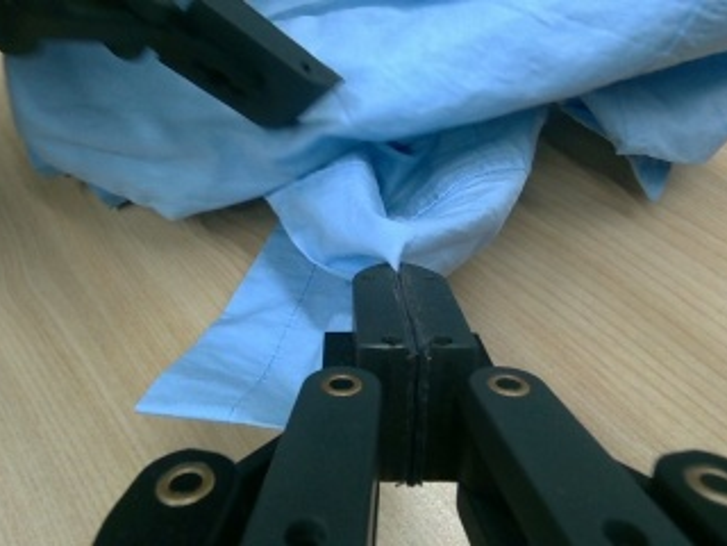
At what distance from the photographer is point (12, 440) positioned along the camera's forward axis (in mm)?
140

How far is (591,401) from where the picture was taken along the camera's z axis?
15.2 centimetres

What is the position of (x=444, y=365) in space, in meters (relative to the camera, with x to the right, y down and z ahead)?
(0.013, 0.014, 0.078)

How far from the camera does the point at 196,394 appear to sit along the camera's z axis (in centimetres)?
13.5

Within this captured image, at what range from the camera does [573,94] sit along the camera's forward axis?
14.4 centimetres

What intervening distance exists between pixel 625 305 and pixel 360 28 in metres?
0.125

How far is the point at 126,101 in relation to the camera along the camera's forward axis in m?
0.153

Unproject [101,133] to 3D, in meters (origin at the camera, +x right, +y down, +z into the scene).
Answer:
(-0.085, -0.045, 0.156)

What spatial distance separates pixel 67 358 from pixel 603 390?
16.9 centimetres

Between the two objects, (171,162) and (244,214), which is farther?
(244,214)

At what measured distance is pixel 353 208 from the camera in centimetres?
12.9

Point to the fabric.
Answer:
[394, 217]

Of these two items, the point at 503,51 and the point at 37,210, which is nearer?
the point at 503,51

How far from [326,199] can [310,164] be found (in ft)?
0.049

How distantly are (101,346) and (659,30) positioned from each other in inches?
7.37

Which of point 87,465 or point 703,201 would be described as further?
point 703,201

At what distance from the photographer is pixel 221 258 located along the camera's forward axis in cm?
17.7

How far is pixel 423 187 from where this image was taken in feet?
0.515
